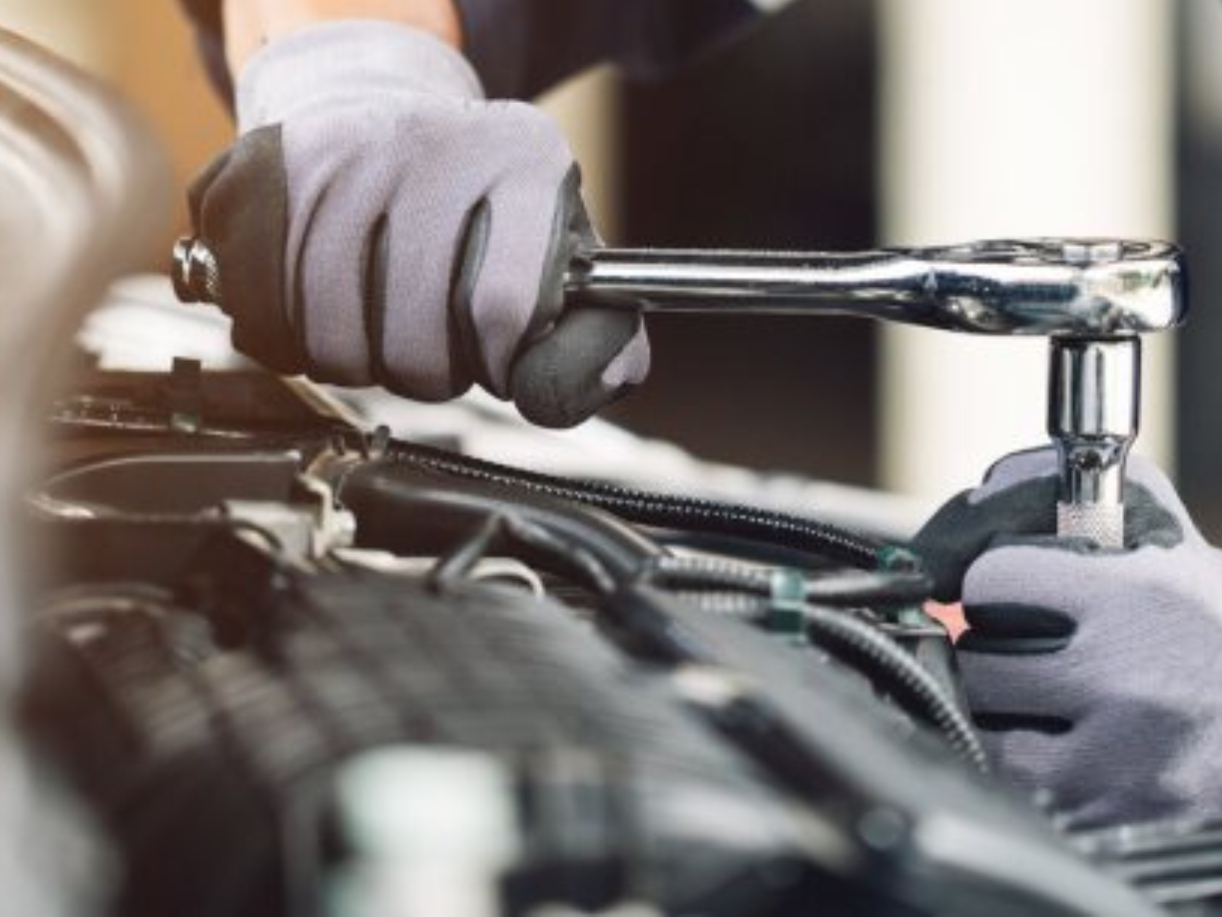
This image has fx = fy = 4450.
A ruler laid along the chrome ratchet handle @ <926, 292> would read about 10 inches.
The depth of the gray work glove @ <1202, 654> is 44 inches.
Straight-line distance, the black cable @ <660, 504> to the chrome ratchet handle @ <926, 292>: 4 inches.
